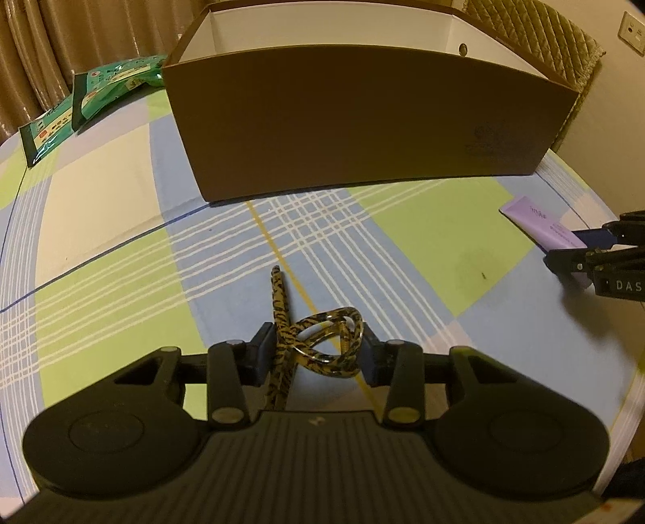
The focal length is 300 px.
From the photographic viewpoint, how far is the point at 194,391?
5.87 inches

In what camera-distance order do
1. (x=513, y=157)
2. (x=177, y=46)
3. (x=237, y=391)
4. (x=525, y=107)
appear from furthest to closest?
(x=513, y=157), (x=525, y=107), (x=177, y=46), (x=237, y=391)

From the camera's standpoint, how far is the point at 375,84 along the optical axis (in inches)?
6.26

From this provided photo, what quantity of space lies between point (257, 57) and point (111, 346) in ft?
0.657

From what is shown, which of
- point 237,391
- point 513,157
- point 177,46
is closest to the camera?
point 237,391

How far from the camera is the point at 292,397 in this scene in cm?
14.8

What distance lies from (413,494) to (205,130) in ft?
0.647

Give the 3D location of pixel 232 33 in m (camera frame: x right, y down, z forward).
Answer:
(-0.108, -0.285, 0.290)

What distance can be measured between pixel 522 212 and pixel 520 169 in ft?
0.219

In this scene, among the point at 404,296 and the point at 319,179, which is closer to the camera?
the point at 404,296

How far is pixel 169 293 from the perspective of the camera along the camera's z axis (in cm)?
18.4

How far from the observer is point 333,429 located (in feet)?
0.187

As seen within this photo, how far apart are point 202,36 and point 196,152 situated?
16.0cm

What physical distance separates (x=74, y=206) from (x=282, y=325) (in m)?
0.250

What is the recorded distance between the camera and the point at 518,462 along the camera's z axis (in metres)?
0.038

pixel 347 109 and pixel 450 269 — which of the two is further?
pixel 450 269

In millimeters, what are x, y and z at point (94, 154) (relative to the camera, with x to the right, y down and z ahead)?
(-265, -122, 265)

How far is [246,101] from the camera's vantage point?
0.156 m

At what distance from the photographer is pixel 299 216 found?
22.2 cm

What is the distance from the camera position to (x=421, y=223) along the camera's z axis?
0.221 metres

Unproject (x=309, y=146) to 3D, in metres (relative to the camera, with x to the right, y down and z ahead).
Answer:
(-0.006, -0.076, 0.196)

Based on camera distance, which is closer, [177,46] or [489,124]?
[177,46]

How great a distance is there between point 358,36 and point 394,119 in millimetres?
250
